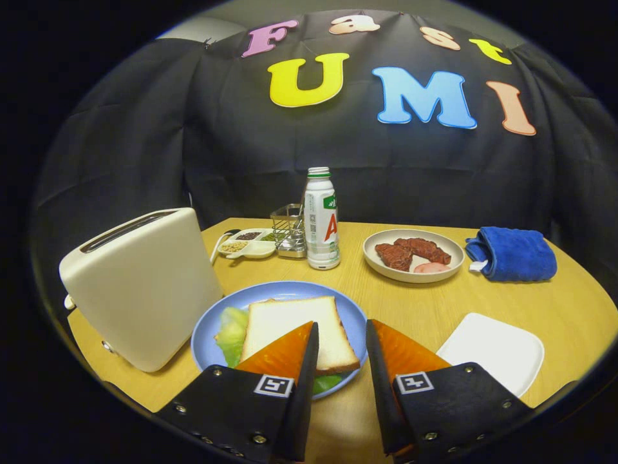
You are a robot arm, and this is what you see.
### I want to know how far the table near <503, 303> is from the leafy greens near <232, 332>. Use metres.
0.378 m

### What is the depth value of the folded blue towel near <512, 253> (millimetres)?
224 mm

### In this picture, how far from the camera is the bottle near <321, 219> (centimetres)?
34.1 cm

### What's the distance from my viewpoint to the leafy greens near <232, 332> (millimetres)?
184 mm

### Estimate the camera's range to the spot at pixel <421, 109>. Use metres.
0.483 m

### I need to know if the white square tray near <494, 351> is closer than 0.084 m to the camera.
No

